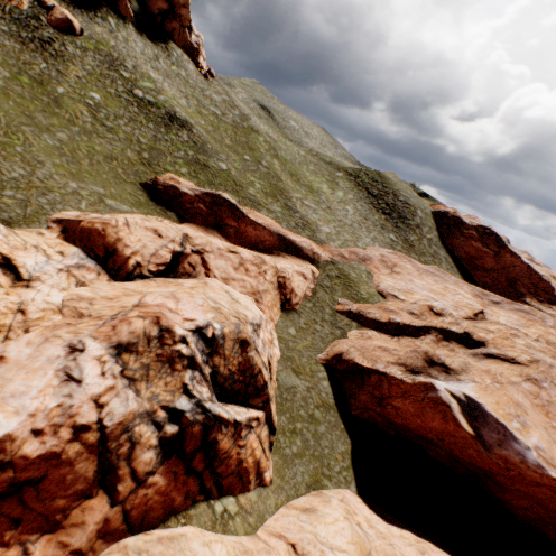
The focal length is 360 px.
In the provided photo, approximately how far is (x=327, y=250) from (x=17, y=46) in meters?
37.4

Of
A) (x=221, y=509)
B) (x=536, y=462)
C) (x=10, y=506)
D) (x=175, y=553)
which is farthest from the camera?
(x=536, y=462)

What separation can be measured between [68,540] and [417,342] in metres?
28.3

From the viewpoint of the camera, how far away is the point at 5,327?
14719 mm

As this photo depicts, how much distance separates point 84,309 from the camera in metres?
17.5

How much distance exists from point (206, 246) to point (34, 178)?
12.7m

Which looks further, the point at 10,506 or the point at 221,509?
the point at 221,509

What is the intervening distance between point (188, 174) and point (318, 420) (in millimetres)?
27429

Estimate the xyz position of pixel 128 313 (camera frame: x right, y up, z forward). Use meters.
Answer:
(-7.10, -1.68, 16.31)

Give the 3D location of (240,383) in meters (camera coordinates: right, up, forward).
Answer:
(-1.90, -5.28, 17.29)

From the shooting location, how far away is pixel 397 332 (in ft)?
106

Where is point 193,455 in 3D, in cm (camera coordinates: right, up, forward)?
(-349, -731, 1391)

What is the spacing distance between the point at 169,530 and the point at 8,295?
40.9 ft

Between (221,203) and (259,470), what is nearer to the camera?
(259,470)

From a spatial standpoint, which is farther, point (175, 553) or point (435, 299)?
point (435, 299)

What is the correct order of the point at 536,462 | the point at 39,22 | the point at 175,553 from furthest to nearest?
the point at 39,22 > the point at 536,462 > the point at 175,553

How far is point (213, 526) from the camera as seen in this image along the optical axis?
13888 millimetres

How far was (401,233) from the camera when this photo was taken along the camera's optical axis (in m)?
56.1

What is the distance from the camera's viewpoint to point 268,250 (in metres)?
33.9

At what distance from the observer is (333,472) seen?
20.5 metres

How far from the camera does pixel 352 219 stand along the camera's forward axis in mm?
51878

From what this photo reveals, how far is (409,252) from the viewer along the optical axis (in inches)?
2116

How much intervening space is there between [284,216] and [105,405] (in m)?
31.4
